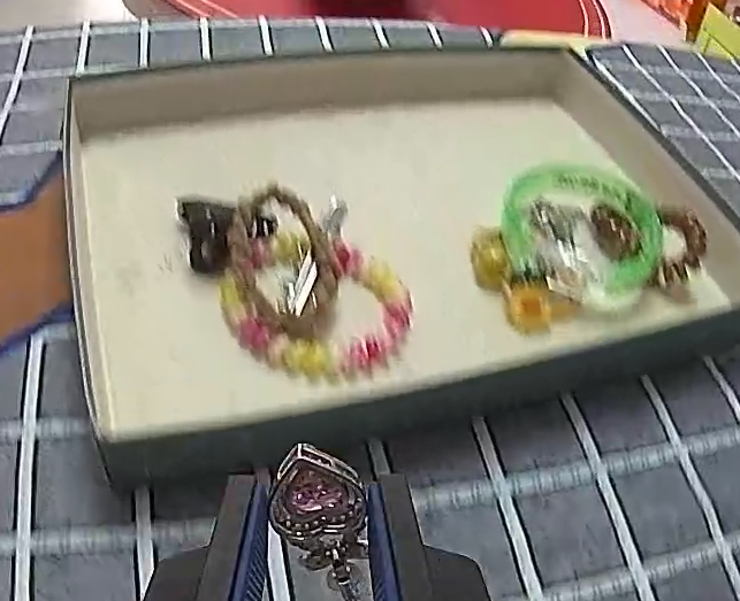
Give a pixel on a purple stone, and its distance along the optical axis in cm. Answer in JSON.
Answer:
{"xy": [314, 498], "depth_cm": 13.0}

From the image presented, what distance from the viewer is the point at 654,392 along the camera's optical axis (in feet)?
0.891

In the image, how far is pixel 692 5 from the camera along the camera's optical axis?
198.4 centimetres

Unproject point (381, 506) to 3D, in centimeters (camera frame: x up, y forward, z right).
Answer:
(-3.3, 11.2, 0.2)

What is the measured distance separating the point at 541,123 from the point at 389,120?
3.68 inches

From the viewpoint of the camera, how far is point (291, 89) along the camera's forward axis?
36.0 cm

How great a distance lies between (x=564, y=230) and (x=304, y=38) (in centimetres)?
22.9

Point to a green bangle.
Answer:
[588, 237]

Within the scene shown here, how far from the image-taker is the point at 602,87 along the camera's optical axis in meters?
0.384

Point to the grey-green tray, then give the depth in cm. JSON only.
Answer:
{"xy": [427, 409], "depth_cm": 23.0}

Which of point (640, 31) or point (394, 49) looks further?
point (640, 31)

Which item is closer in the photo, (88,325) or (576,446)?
(88,325)

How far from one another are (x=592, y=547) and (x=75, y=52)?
1.300 ft

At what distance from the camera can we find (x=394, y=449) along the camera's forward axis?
23.7cm

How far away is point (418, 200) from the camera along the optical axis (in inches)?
12.95

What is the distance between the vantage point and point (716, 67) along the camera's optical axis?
0.522 m

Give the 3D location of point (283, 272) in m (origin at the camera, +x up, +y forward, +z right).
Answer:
(0.011, 0.280, -0.034)

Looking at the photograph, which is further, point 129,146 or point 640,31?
point 640,31

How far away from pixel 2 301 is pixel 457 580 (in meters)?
0.232

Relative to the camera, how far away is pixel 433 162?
352 millimetres
